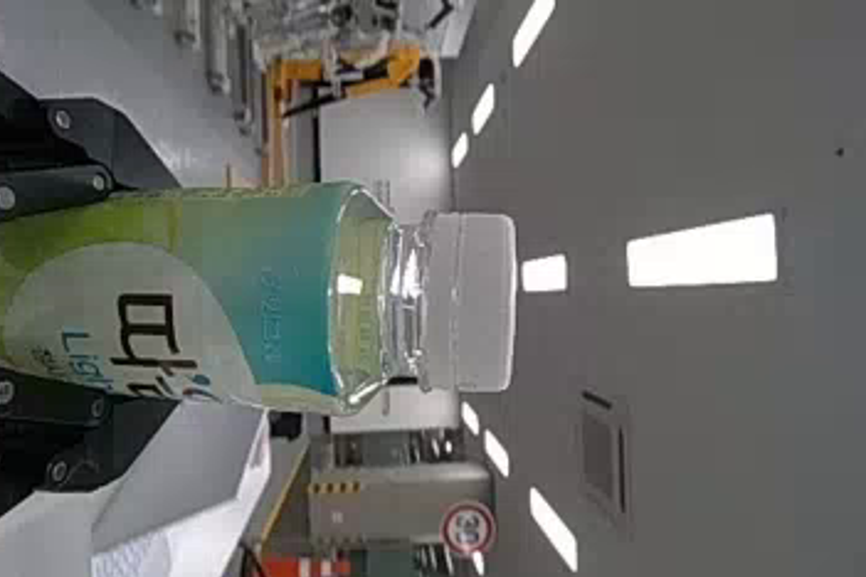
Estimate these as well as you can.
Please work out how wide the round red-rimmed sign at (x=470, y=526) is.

Roughly 0.44 meters.

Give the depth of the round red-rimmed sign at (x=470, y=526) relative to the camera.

Roughly 4.48 meters from the viewpoint.

